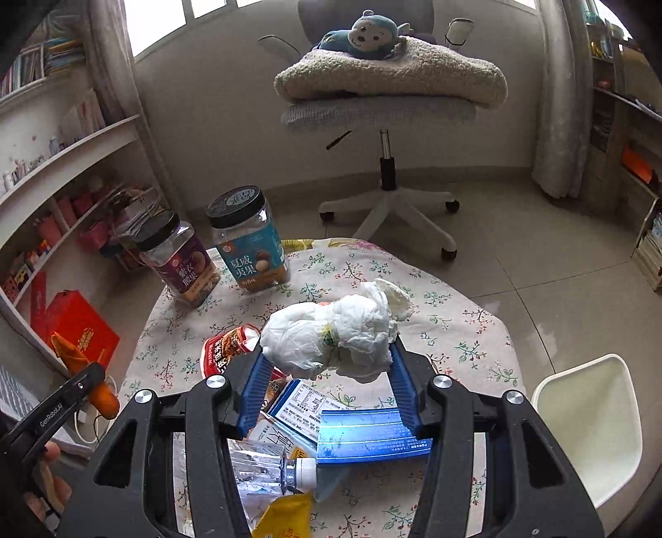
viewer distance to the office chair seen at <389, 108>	17.8 in
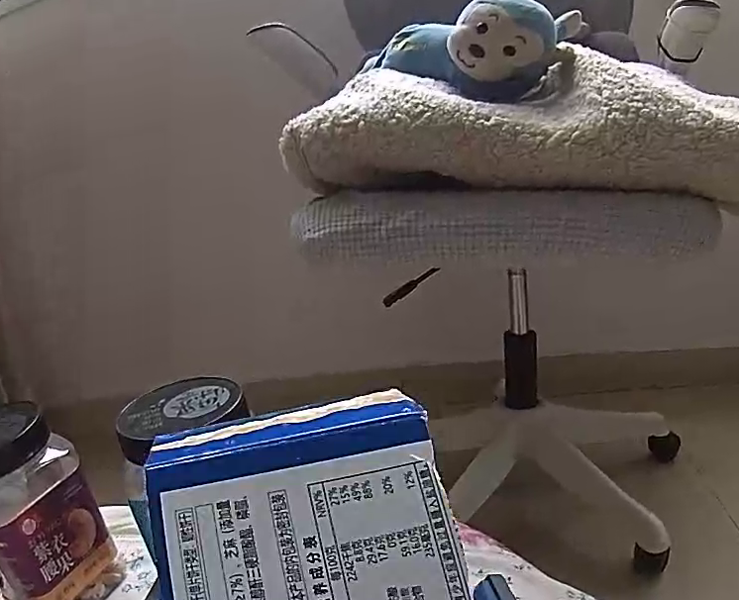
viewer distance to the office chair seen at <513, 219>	23.0 in
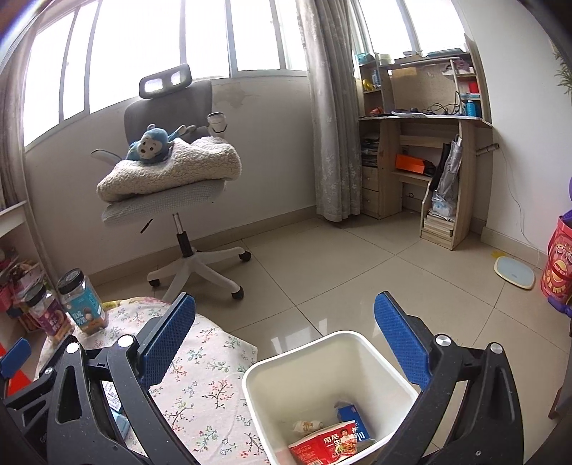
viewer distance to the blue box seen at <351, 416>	14.0 in
